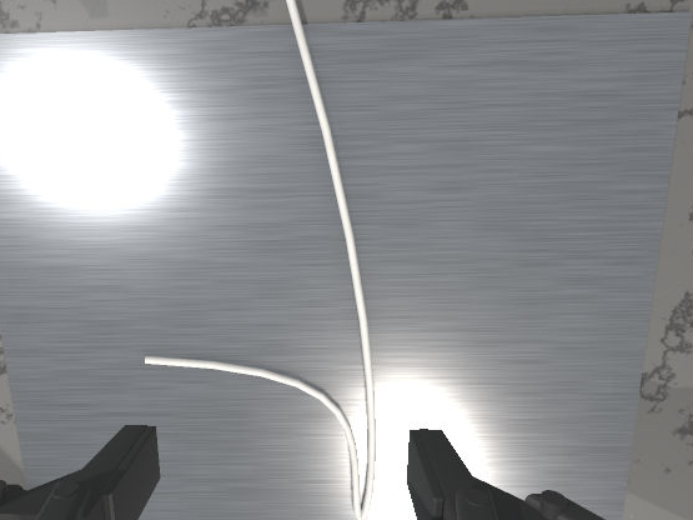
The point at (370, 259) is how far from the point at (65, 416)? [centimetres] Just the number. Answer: 24.3
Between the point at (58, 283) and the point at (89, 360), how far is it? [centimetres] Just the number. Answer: 5.7
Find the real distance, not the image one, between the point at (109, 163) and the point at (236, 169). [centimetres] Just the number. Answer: 8.1
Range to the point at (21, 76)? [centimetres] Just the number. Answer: 25.7
